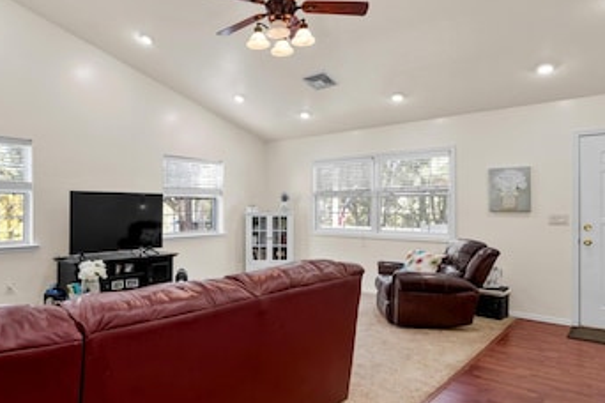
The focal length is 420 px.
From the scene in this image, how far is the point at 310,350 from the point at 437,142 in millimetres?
4351

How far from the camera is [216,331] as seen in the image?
1.63 metres

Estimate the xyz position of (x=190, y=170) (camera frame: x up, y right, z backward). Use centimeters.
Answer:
(45, -173, -617)

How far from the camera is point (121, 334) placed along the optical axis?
1256mm

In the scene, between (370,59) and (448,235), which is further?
(448,235)

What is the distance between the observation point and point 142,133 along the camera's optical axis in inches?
210

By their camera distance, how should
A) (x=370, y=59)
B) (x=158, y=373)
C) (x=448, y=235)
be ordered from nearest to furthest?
(x=158, y=373)
(x=370, y=59)
(x=448, y=235)

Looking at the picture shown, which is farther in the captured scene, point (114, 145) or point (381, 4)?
point (114, 145)

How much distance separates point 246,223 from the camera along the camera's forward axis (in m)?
6.83

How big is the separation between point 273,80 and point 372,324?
120 inches

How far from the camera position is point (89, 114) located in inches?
187

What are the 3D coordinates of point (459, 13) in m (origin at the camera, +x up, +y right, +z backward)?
(1.54, 1.22, -3.91)

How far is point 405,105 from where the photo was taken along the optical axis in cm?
569

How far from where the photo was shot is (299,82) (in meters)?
5.25

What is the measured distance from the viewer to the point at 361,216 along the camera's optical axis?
6.65 meters

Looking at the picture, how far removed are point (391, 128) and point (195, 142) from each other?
2803mm

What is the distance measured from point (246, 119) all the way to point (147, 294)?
542 cm

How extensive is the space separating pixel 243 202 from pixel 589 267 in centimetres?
449

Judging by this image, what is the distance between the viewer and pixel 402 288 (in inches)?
182

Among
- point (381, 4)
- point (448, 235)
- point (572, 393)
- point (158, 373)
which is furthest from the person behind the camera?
point (448, 235)

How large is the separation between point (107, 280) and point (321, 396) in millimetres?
2989

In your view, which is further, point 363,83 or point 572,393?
point 363,83

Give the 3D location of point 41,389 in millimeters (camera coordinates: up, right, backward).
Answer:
(-540, -751, -1069)
